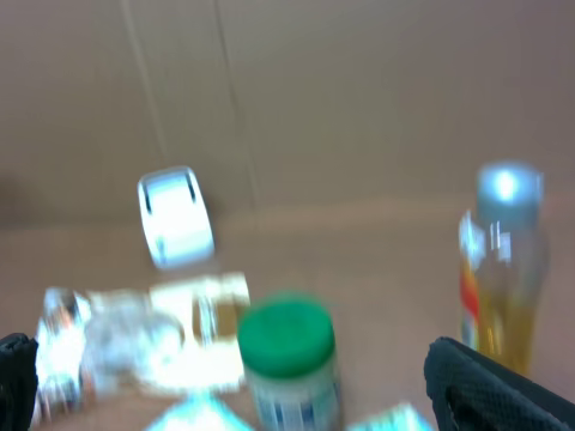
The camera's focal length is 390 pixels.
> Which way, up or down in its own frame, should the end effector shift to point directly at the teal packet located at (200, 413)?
down
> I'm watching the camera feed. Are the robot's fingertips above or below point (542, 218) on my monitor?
below
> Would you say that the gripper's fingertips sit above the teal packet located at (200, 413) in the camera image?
yes
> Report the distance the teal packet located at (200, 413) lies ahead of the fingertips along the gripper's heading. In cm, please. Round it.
12 cm
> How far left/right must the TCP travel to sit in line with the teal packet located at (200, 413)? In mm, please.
left: 29 mm
